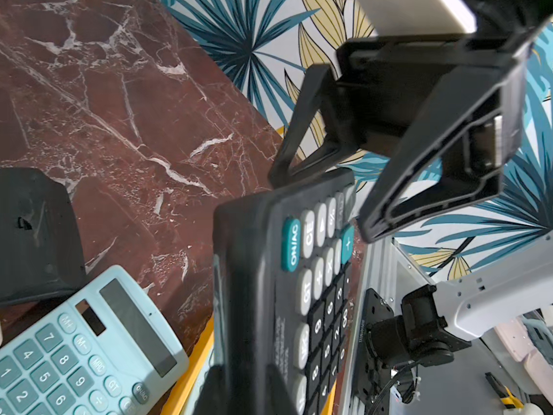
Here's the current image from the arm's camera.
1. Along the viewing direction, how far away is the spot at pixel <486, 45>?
It's 0.161 m away.
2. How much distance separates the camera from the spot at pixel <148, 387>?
The camera is 0.295 m from the spot at pixel <148, 387>.
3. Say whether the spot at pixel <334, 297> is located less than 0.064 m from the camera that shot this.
nope
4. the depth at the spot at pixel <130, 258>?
The spot at pixel <130, 258> sits about 0.361 m away.
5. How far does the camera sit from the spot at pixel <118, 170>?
Roughly 0.401 m.
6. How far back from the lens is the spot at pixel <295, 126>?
Somewhere near 0.200 m.
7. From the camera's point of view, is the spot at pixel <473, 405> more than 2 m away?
nope
